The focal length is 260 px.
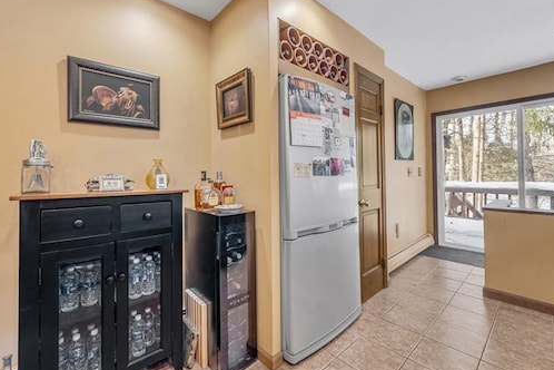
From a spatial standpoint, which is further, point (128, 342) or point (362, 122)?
point (362, 122)

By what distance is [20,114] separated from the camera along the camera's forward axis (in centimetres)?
142

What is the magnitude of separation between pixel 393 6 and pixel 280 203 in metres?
1.87

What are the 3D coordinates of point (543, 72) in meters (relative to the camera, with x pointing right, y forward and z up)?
(3.31, 3.13, 1.40)

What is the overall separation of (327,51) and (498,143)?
3.18 meters

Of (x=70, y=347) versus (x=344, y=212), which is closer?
(x=70, y=347)

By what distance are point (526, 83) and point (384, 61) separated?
6.48ft

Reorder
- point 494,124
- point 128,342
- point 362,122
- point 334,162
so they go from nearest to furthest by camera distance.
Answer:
point 128,342, point 334,162, point 362,122, point 494,124

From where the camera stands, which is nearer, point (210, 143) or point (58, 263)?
point (58, 263)

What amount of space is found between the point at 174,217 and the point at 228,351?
2.89 feet

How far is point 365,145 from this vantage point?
252 centimetres

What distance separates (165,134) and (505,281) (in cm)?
334

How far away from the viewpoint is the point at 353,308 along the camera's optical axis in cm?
216

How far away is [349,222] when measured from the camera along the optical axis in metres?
2.10

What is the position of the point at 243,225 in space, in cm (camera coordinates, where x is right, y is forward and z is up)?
(-22, 172, -26)

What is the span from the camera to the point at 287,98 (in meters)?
1.63

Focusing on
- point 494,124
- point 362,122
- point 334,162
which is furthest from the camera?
point 494,124

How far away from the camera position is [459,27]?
2347 mm

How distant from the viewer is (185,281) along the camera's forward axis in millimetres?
2053

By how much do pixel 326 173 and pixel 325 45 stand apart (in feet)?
3.49

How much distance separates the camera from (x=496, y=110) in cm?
360

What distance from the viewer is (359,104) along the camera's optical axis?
7.91 feet

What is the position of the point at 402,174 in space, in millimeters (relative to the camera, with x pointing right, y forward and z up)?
(1758, 3625, 165)
